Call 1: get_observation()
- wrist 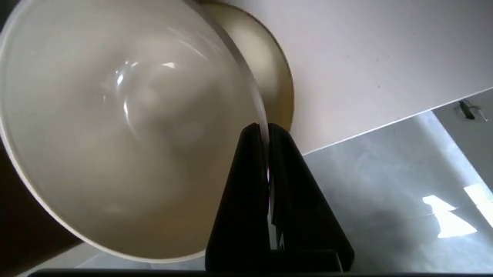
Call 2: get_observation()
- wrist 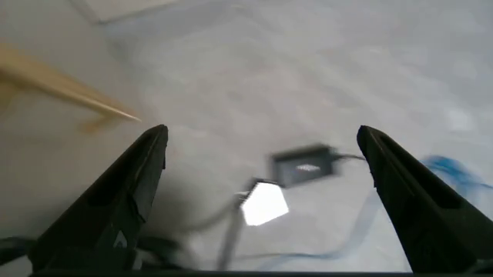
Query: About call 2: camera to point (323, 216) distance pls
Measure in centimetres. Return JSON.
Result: {"answer_cm": 81.2}
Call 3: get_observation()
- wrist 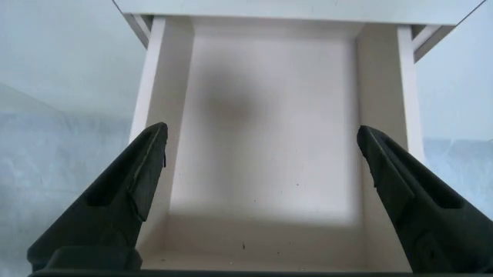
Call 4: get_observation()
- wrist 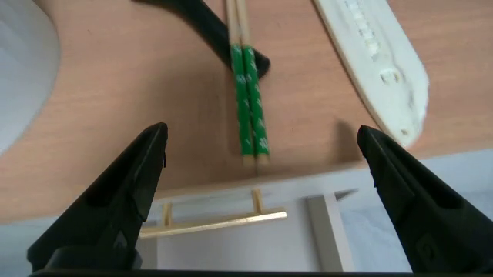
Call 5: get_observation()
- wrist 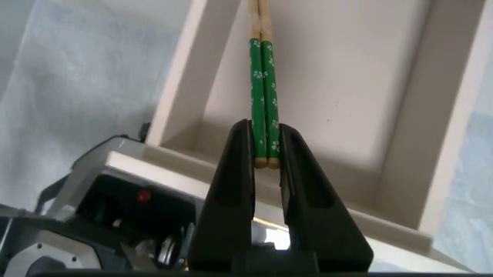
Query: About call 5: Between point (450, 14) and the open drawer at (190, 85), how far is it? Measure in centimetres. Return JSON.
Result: {"answer_cm": 38.2}
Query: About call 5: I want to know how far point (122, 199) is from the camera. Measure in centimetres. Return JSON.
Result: {"answer_cm": 62.5}
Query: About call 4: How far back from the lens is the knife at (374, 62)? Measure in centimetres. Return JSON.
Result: {"answer_cm": 17.2}
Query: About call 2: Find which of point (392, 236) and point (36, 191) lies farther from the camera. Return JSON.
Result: {"answer": "point (392, 236)"}
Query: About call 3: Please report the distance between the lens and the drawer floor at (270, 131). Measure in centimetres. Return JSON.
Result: {"answer_cm": 45.9}
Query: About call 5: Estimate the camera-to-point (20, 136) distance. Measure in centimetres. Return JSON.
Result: {"answer_cm": 91.5}
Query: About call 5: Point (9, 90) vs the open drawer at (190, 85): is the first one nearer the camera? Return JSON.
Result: {"answer": false}
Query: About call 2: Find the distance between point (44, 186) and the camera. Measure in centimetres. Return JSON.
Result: {"answer_cm": 68.9}
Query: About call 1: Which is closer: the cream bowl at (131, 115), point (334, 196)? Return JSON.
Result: {"answer": "cream bowl at (131, 115)"}
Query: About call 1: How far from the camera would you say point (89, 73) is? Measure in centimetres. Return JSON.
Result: {"answer_cm": 16.8}
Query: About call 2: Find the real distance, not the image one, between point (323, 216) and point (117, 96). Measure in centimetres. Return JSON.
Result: {"answer_cm": 73.0}
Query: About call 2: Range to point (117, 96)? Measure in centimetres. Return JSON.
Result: {"answer_cm": 72.1}
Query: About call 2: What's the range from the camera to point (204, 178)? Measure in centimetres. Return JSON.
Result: {"answer_cm": 75.0}
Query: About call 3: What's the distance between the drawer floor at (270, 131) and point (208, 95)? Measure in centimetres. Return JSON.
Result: {"answer_cm": 13.1}
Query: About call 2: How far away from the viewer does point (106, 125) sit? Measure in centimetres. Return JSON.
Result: {"answer_cm": 71.6}
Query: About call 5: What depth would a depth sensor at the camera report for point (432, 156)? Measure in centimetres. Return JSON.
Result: {"answer_cm": 28.8}
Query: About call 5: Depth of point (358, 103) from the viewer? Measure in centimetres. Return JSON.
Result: {"answer_cm": 45.5}
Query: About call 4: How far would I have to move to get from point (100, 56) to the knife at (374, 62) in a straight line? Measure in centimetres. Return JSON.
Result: {"answer_cm": 19.9}
